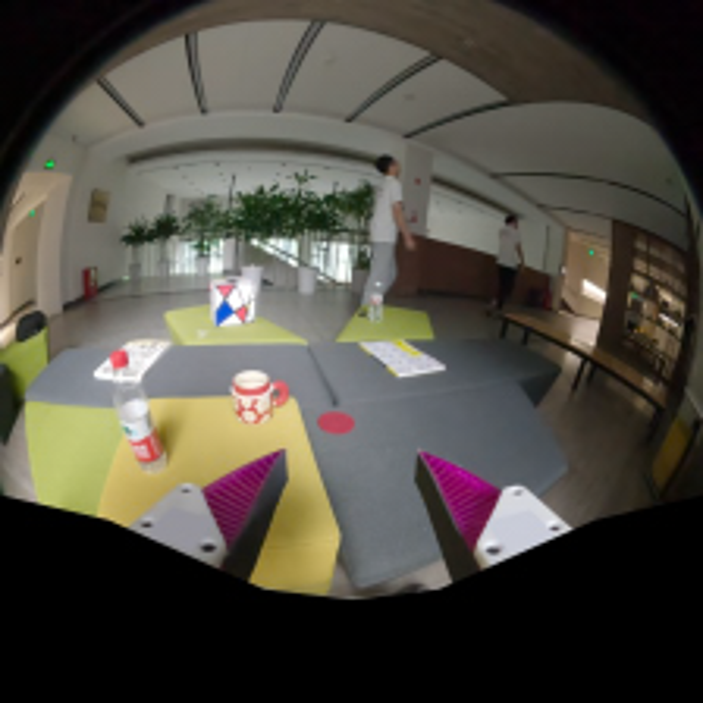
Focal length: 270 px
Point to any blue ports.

can't see any blue ports

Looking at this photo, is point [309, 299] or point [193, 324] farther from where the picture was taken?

point [309, 299]

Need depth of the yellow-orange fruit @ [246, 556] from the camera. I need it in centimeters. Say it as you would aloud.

no yellow-orange fruit in view

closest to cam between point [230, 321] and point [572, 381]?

point [230, 321]

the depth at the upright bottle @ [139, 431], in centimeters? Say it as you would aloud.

thirty-two centimetres

